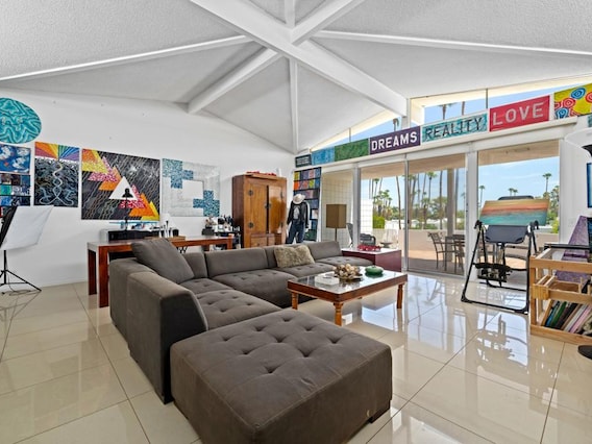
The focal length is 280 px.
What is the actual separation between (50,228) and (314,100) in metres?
4.88

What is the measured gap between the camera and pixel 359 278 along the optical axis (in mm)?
3020

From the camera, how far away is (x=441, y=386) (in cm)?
177

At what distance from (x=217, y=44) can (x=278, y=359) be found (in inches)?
151

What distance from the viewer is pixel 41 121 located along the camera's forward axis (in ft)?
14.5

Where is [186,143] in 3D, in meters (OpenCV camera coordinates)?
(-2.20, -1.59, 5.87)

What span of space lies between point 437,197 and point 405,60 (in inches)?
98.8

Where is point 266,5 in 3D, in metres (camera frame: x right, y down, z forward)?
(-0.34, -2.53, 3.35)

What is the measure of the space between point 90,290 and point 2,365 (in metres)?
2.04

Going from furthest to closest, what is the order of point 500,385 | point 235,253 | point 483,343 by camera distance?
point 235,253 → point 483,343 → point 500,385

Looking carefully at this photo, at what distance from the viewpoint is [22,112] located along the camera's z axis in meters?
4.28

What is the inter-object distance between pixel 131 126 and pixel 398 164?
5169 mm

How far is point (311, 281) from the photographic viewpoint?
118 inches

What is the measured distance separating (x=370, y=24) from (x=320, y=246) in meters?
3.05

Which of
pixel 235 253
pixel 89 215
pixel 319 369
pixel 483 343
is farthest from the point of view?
pixel 89 215

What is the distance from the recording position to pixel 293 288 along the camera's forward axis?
2948 mm

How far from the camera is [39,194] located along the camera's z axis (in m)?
4.41

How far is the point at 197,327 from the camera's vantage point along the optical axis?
5.72 feet

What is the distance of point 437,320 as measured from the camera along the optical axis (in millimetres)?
2903

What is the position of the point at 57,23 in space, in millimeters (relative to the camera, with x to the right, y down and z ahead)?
(-2356, -1974, 2951)

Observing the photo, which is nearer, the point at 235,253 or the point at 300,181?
the point at 235,253

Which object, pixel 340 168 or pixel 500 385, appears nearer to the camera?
pixel 500 385

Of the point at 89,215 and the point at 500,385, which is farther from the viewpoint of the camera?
the point at 89,215
